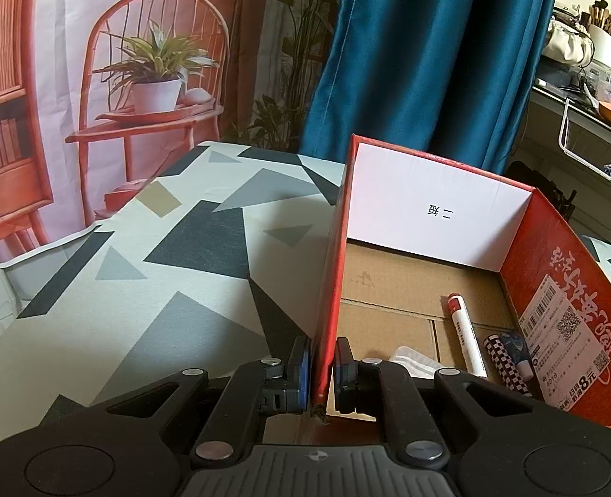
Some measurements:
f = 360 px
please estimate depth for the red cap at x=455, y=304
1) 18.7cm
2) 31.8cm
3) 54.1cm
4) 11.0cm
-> 2) 31.8cm
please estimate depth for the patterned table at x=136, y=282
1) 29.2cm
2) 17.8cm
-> 1) 29.2cm
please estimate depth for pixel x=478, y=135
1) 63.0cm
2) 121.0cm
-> 1) 63.0cm
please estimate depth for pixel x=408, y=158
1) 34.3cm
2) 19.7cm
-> 1) 34.3cm
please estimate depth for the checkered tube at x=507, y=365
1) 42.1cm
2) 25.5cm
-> 2) 25.5cm
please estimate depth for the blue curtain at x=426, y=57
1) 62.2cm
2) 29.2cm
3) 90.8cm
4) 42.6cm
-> 1) 62.2cm
